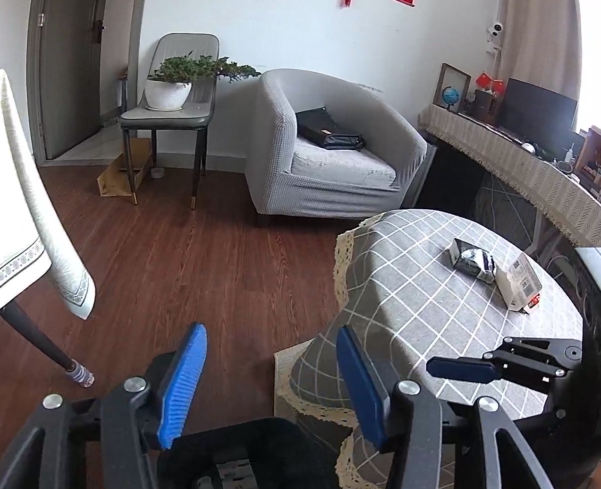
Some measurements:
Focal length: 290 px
Query: Compare point (x=103, y=208) with point (x=241, y=187): which one is closer to the camera?
Result: point (x=103, y=208)
Query: Please determine whether point (x=362, y=197) is closer to the camera than point (x=363, y=441). (Y/N)
Result: N
Query: Is point (x=368, y=172) out past 9 feet from the camera? (Y/N)
Result: N
Query: distance point (x=363, y=441) and point (x=103, y=208)
Answer in feet.
Result: about 4.6 feet
Query: Is point (x=306, y=99) less than 9 feet from the camera? (Y/N)
Result: Y
Query: Report the depth value at point (x=275, y=41). Answer in feet.
Result: about 4.2 feet
